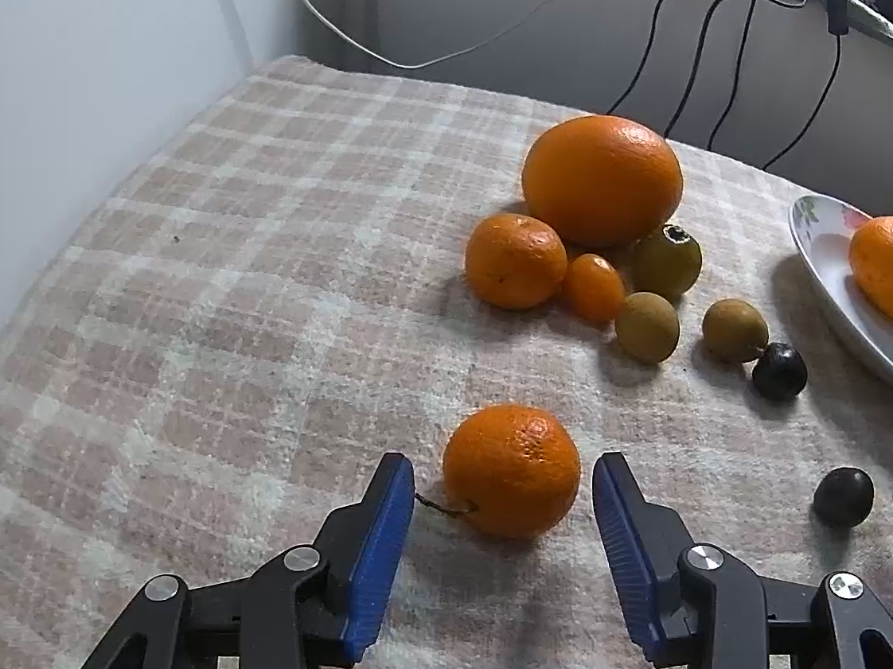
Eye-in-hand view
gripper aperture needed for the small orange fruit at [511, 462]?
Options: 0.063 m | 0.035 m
0.035 m
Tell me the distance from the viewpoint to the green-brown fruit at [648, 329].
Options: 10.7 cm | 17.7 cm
17.7 cm
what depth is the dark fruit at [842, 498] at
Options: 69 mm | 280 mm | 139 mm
139 mm
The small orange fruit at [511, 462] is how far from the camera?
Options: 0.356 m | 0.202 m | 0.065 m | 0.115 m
0.115 m
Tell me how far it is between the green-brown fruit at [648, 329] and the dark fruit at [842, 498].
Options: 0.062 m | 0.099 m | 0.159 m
0.099 m
